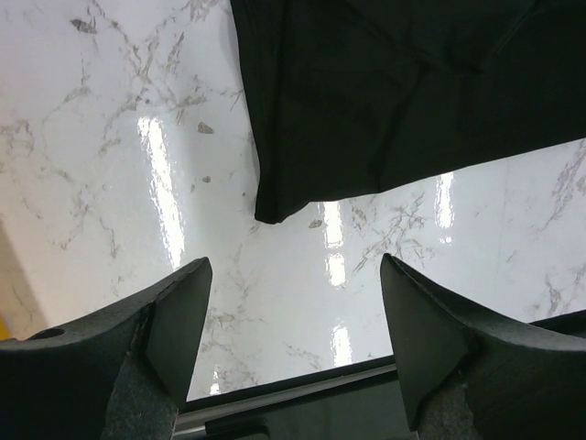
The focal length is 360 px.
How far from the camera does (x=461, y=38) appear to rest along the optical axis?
0.824ft

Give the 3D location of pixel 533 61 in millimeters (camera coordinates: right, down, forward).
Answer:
(178, -121, 269)

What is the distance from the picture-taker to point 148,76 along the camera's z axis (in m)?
0.220

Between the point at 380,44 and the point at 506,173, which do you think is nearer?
the point at 380,44

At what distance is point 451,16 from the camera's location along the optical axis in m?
0.245

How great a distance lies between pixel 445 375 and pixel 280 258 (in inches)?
7.80

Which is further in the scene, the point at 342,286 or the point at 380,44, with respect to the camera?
the point at 342,286

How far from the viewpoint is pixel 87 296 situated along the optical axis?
0.253 metres

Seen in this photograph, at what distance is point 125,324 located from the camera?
0.079m

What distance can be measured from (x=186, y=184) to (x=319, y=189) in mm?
93

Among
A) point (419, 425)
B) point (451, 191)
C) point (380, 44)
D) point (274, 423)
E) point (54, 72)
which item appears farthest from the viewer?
point (274, 423)

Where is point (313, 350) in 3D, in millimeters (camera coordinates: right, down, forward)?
(13, 112, 310)

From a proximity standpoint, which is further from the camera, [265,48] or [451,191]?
[451,191]

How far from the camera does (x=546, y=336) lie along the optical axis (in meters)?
0.070

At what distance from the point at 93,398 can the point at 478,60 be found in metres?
0.297

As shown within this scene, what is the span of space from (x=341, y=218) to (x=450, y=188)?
9.3cm

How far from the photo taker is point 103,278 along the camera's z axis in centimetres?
25.1

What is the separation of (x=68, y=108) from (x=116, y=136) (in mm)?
30

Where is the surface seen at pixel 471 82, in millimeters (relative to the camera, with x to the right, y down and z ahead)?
(128, -102, 262)

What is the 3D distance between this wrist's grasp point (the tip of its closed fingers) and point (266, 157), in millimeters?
118

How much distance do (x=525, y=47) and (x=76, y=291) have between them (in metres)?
0.371

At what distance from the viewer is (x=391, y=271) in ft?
0.438

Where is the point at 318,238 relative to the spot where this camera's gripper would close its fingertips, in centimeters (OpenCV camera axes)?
(1.7, -0.5, 12.9)

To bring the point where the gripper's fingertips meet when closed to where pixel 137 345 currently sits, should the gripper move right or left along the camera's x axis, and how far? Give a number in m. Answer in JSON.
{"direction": "left", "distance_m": 0.035}

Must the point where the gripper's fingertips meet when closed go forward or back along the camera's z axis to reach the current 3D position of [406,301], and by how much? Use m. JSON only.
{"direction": "back", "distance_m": 0.036}

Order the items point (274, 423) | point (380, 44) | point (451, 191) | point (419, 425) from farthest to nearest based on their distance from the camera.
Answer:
point (274, 423) → point (451, 191) → point (380, 44) → point (419, 425)

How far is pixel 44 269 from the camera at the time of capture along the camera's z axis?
9.47 inches
